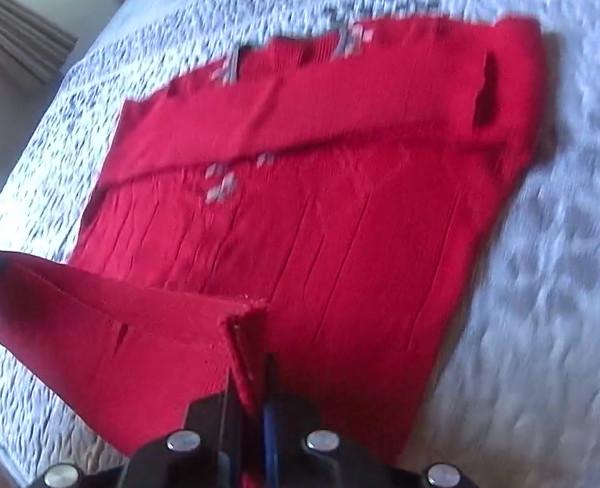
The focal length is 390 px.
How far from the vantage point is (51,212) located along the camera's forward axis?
0.52 metres

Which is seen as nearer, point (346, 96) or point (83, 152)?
point (346, 96)

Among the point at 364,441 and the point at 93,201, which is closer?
the point at 364,441

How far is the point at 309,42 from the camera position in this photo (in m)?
0.41

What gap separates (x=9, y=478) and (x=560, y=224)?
0.61 m

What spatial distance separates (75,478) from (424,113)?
0.30m

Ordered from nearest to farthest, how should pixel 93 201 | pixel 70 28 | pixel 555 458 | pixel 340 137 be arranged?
pixel 555 458, pixel 340 137, pixel 93 201, pixel 70 28

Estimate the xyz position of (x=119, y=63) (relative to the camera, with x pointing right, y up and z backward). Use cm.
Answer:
(-35.7, 38.0, -67.9)

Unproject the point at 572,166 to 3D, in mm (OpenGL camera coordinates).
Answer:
(178, 53, -204)

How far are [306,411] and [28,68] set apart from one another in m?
1.53

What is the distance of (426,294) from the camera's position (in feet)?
0.71

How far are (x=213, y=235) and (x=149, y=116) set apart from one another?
0.26 meters

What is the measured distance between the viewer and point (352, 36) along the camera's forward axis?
0.37 meters

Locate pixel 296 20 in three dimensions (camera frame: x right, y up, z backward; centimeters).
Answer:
(0.4, 29.3, -45.1)

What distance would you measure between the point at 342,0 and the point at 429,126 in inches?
10.76

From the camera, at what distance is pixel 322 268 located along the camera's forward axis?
25.9 centimetres

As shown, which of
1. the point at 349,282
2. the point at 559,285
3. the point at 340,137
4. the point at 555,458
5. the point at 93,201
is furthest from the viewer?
the point at 93,201

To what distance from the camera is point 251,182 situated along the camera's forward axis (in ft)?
1.10

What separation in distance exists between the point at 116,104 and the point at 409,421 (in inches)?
24.77

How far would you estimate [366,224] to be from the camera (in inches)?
10.18

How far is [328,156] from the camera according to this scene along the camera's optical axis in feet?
1.01

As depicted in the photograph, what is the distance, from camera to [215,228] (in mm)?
322

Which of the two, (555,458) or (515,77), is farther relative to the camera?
(515,77)
